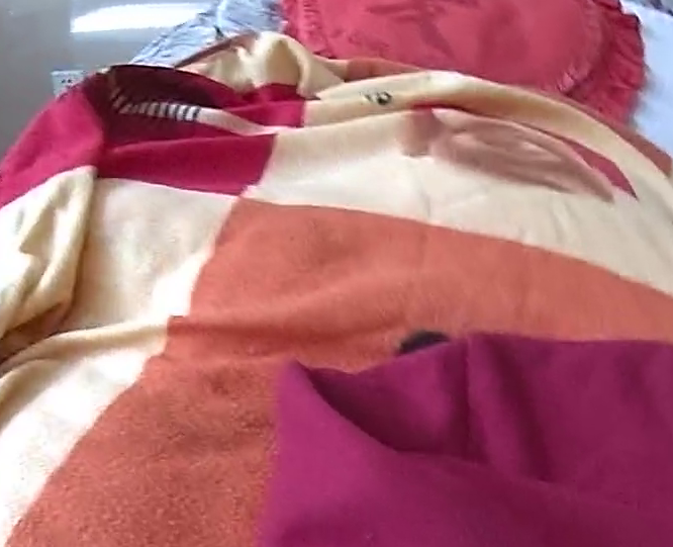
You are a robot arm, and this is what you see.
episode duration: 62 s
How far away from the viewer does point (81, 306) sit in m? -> Along the camera's viewing axis, point (81, 306) is 0.282 meters out.
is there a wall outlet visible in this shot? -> Yes, upper left
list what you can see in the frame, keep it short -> color-block blanket, magenta cloth, red ruffled cushion, wall outlet
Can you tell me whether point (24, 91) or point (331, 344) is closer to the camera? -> Of point (24, 91) and point (331, 344), nearest the camera position is point (331, 344).
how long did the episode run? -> The episode ran for 62 s.
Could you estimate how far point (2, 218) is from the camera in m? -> Point (2, 218) has a depth from the camera of 0.304 meters.
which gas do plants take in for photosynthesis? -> Carbon dioxide
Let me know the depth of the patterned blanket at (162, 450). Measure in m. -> Relative to the camera, the patterned blanket at (162, 450) sits at a depth of 0.216 meters.
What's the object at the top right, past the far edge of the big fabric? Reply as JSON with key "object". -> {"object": "red cushion with a ruffled edge"}
